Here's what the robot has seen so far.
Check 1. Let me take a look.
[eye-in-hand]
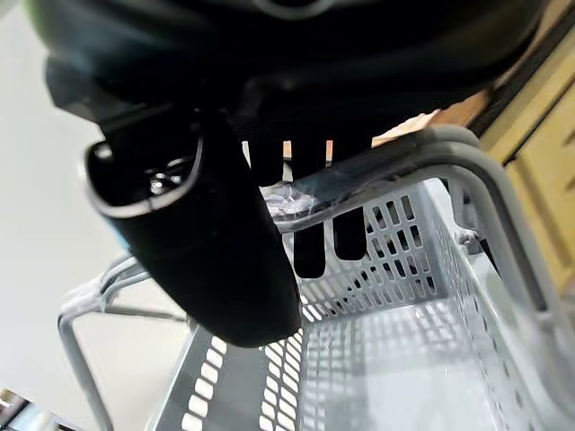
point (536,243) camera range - 83 mm
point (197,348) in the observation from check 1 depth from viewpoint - 254 mm
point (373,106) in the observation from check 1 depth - 60 mm
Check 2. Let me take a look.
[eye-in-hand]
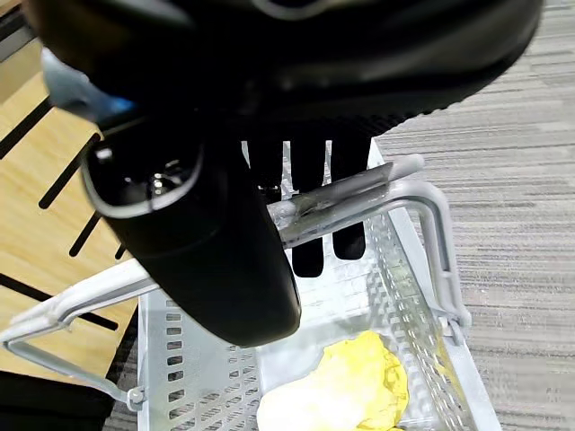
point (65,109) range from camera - 56 mm
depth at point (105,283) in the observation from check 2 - 128 mm
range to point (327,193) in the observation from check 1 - 91 mm
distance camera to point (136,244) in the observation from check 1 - 58 mm
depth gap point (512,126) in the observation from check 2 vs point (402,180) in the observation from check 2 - 724 mm
